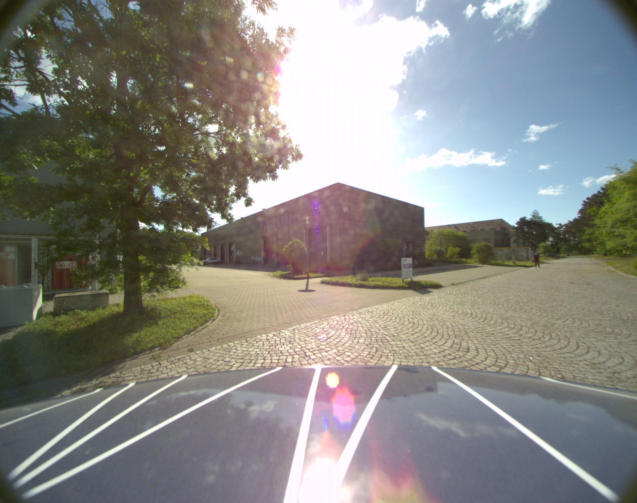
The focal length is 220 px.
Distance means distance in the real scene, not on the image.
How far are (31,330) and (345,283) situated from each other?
974 cm

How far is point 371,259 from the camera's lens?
30.8m

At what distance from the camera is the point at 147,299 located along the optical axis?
21.8 feet

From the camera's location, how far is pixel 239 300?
8198 mm

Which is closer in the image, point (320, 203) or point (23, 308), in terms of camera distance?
point (23, 308)

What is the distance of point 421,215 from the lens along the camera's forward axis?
4074cm

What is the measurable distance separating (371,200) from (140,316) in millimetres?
29688

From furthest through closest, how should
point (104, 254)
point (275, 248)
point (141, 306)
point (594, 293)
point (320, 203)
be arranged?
1. point (275, 248)
2. point (320, 203)
3. point (594, 293)
4. point (141, 306)
5. point (104, 254)

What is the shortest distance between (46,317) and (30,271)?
11.4ft

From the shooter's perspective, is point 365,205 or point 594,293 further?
point 365,205

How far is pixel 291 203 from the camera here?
3488 centimetres

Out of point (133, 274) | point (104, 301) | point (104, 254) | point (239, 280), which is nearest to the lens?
point (104, 254)

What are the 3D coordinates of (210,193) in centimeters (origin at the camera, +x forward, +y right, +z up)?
(420, -206, 113)

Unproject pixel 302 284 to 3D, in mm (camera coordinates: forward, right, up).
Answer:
(12679, -982, -1714)

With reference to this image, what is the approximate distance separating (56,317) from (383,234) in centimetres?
3205

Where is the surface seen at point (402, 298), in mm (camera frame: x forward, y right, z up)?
(8352, 3095, -1672)

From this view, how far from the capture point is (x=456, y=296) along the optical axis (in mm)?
8603

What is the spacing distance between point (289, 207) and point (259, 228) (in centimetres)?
1096

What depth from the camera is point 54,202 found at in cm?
551

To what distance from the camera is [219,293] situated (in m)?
9.56

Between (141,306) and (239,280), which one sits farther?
(239,280)

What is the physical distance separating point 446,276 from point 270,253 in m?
30.8

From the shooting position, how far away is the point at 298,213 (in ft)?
111
